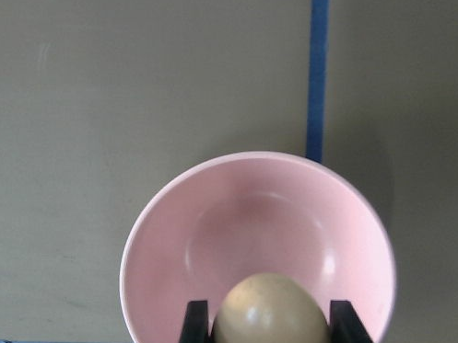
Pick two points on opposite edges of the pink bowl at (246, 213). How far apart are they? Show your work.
Real size ≈ 12.1 cm
Edges: (124, 254), (389, 243)
Size in the image = √((389 - 124)² + (254 - 243)²) = 265 px
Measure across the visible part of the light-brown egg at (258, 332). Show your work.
Real size ≈ 4.0 cm
Edges: (212, 332), (329, 332)
Size in the image = 329 - 212 = 117 px
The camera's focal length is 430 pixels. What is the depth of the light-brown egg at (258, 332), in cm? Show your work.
Distance = focal length · real size / size in the image = 430 · 4.0 / 117 = 14.7 cm
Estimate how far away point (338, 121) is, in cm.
23.5
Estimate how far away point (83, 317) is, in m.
0.26
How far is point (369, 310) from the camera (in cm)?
21.3
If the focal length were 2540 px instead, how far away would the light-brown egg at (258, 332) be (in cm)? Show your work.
Distance = focal length · real size / size in the image = 2540 · 4.0 / 117 = 86.8 cm
